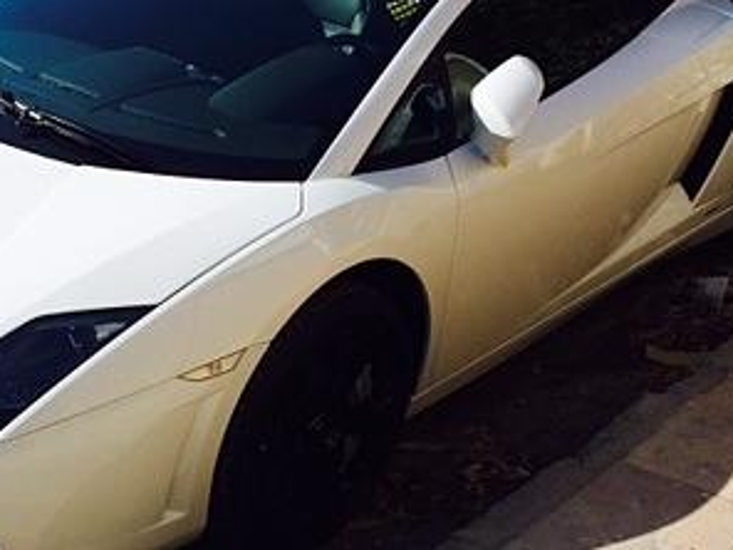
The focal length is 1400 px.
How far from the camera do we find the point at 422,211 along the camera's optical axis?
3508mm

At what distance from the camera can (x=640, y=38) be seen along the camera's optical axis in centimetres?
444

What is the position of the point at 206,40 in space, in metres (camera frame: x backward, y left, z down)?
(-3.71, 0.43, -0.63)

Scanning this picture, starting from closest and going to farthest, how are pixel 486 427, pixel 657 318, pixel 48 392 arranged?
pixel 48 392, pixel 486 427, pixel 657 318

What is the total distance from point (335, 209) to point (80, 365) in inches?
30.4

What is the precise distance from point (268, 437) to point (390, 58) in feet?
3.43

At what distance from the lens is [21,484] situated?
275 centimetres

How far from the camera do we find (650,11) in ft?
15.0

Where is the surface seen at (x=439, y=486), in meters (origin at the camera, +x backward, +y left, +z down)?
(-4.02, -0.20, 0.60)

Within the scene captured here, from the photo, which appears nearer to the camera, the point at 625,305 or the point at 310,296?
the point at 310,296

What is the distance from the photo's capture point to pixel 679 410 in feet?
13.6

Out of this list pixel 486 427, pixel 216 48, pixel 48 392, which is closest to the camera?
pixel 48 392

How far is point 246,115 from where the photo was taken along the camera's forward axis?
347 cm

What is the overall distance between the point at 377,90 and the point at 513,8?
2.24 ft

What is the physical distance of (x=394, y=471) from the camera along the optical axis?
4059 millimetres

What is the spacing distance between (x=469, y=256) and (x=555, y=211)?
0.42m

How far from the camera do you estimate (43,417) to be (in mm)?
2742

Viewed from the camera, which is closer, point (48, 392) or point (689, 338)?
point (48, 392)

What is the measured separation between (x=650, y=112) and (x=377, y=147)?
1220mm

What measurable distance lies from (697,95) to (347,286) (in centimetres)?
176

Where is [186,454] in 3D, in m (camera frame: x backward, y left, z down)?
(-3.02, 0.39, 0.39)

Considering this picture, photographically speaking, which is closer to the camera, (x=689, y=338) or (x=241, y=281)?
(x=241, y=281)

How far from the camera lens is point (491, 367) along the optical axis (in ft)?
13.7
